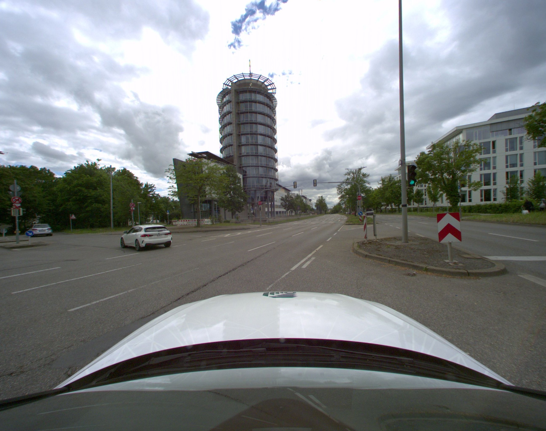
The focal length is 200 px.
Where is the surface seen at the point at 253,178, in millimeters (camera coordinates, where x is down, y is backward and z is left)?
(-11393, -66748, 7458)

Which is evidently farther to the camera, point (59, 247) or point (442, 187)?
point (442, 187)

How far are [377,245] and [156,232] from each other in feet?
36.6

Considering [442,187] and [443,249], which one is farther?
[442,187]

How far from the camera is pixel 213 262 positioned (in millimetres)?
7399

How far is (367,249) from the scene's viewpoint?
7.61 metres

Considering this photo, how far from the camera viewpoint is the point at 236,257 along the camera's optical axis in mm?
8066

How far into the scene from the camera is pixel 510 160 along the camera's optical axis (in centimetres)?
4419

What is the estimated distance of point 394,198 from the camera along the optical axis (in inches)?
2873

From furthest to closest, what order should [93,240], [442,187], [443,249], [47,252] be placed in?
[442,187] → [93,240] → [47,252] → [443,249]

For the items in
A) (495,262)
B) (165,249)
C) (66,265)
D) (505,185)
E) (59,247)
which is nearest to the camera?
(495,262)

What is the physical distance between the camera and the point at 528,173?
4267 centimetres

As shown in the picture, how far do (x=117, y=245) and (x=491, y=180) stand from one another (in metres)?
73.3

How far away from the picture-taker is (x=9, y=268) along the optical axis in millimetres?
8564

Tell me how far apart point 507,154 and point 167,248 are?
6644cm

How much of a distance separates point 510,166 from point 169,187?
6749 cm

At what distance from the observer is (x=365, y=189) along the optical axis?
34572 millimetres

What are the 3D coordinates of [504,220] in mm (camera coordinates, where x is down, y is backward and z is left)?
(491, -15446, -17182)

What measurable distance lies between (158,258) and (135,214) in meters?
29.6

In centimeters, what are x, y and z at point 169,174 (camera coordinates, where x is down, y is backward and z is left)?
(-555, -2915, 1531)

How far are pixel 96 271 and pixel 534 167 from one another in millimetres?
70135

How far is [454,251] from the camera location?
645 cm

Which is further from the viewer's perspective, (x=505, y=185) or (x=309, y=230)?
(x=505, y=185)
